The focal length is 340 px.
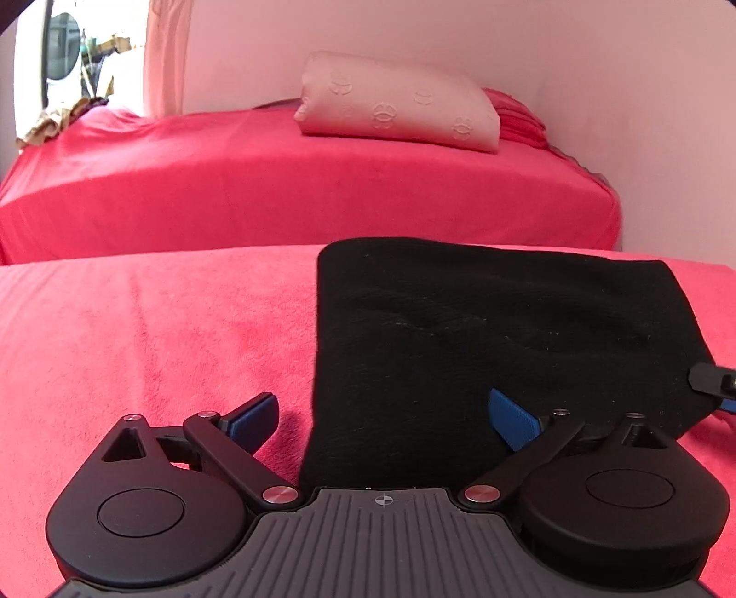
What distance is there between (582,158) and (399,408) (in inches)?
49.95

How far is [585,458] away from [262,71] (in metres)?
1.38

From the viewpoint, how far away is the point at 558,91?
1023 mm

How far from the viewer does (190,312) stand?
8.57 inches

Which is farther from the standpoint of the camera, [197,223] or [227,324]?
[197,223]

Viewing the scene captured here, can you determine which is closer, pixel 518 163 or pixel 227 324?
pixel 227 324

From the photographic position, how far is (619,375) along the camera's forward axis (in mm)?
151

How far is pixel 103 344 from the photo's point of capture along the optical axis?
182mm

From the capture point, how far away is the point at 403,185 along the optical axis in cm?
67.4

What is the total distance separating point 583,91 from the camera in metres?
0.90

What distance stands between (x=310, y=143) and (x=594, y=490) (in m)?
0.76

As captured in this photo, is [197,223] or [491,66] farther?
[491,66]

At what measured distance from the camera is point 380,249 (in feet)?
0.67

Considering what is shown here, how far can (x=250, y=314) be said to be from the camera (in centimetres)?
22.5

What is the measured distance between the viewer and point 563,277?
19.8 cm

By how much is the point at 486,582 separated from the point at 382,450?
8.0 cm

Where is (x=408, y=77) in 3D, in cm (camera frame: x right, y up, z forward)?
(6.4, 56.0, 67.6)

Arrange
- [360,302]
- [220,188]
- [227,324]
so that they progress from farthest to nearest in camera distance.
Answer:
[220,188] > [227,324] > [360,302]

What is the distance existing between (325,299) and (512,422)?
0.343 feet

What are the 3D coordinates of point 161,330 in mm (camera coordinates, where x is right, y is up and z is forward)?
(-152, -12, 202)

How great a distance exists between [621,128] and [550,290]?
107.6 cm

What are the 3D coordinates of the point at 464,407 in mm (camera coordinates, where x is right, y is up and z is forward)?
(34, -39, 136)

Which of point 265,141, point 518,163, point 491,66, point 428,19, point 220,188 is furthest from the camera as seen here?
point 491,66
